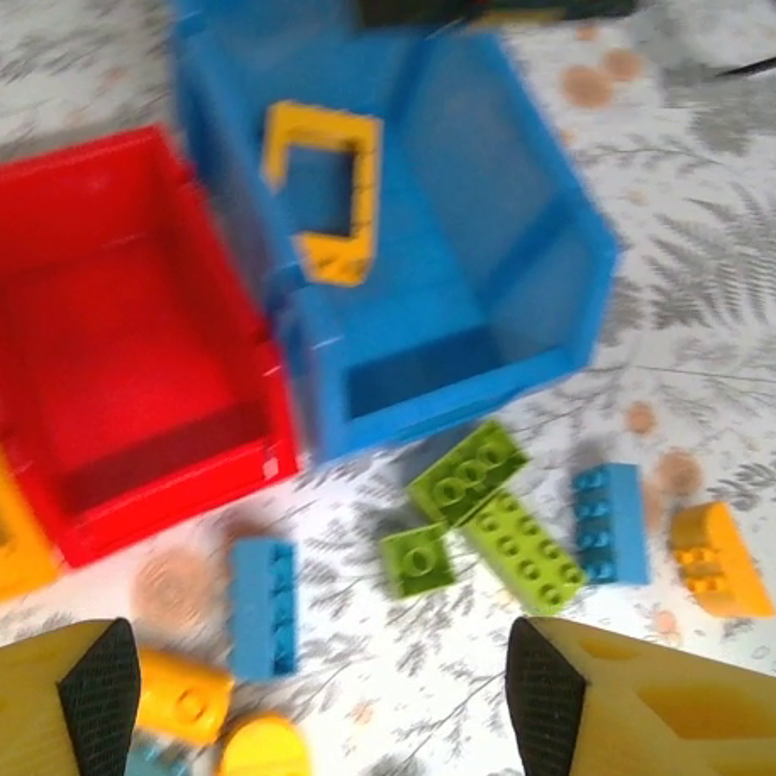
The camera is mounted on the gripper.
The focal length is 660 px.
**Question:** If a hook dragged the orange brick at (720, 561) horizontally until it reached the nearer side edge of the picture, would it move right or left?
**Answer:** Right

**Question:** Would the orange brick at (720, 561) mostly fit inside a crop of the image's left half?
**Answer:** No

